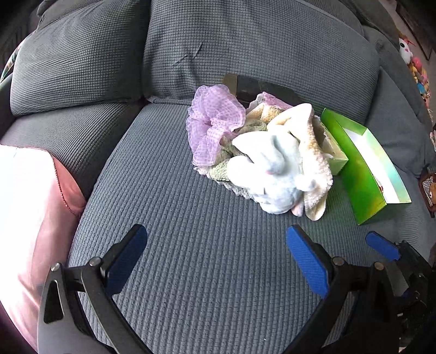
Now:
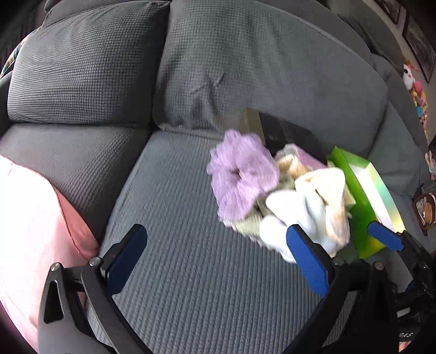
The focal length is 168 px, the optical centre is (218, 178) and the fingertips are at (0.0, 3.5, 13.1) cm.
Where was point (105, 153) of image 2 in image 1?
[98, 125]
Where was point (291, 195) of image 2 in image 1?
[259, 134]
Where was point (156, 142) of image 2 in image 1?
[145, 113]
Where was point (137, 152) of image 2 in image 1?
[128, 122]
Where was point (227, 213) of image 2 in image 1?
[199, 159]
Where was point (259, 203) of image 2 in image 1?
[229, 146]
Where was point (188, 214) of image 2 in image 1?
[165, 166]
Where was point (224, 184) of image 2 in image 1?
[197, 134]
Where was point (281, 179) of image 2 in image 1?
[252, 124]
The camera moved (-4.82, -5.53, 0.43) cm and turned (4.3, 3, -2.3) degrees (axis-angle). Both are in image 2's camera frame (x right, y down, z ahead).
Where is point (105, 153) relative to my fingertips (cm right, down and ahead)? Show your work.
Match in image 1: (98, 125)
Lens distortion: too large to triangulate
Estimated depth ≈ 26.2 cm
Right of the camera ≈ -21.3 cm
Down from the camera ≈ -4.6 cm
From the fingertips = (right, down, depth) - fingertips = (-21.3, -4.6, 26.2) - (0.0, 3.5, 13.1) = (-21.3, -8.1, 13.1) cm
Would closing now pinch that exact spot? no
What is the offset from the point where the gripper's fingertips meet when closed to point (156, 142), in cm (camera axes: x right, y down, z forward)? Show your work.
Match in image 1: (145, 113)
Lens distortion: too large to triangulate
Estimated depth ≈ 33.6 cm
Right of the camera ≈ -13.1 cm
Down from the camera ≈ -7.6 cm
From the fingertips = (right, down, depth) - fingertips = (-13.1, -7.6, 33.6) - (0.0, 3.5, 13.1) = (-13.1, -11.1, 20.5) cm
Would closing now pinch that exact spot? no
